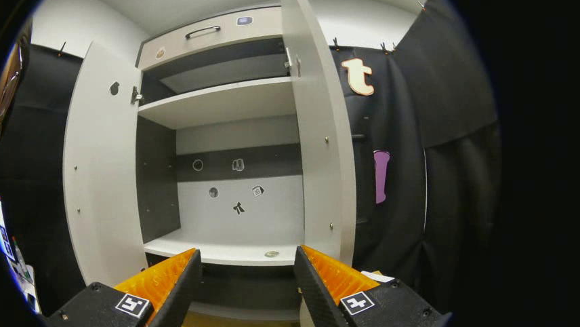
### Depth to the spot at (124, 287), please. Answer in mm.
65

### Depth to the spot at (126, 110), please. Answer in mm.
480

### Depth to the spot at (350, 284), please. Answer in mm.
95

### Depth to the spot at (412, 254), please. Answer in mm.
1116

